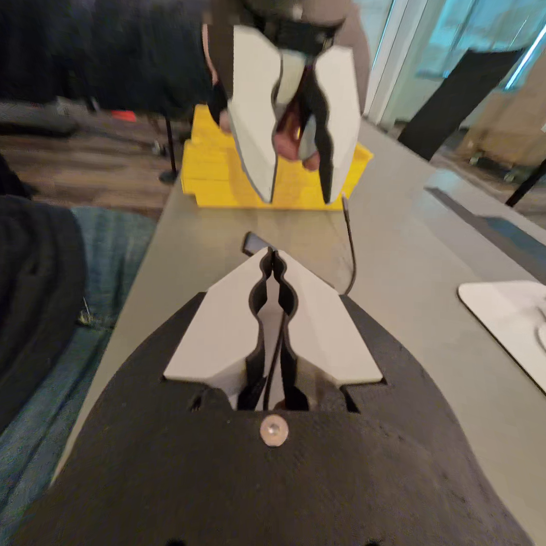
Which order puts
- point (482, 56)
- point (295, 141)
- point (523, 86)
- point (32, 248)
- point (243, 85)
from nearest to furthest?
point (243, 85), point (295, 141), point (32, 248), point (482, 56), point (523, 86)

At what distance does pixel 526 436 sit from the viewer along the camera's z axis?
19.5 cm

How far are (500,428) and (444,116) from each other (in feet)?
4.08

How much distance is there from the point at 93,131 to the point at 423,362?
333.2cm

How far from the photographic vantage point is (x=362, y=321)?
0.270 feet

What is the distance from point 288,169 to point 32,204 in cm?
34.5

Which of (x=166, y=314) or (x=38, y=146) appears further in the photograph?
(x=38, y=146)

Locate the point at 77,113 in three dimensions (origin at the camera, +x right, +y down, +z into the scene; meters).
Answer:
(-2.246, -1.835, 2.628)

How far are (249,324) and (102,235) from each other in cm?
34.1

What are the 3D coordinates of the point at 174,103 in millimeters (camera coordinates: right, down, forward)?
(-104, -179, 242)

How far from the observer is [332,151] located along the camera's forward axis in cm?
13.6

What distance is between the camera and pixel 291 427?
0.05 metres

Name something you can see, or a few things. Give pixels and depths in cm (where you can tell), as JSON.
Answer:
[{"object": "yellow bin", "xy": [212, 183], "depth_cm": 35.1}, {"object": "hub", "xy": [254, 243]}, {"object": "thin black USB-C cable", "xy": [274, 354]}]

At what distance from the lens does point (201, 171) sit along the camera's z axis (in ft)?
1.10

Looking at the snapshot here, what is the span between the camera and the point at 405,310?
0.28 metres

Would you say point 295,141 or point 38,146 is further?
point 38,146

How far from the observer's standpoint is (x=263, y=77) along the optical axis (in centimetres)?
12.6

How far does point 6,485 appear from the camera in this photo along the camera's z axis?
6.65 inches
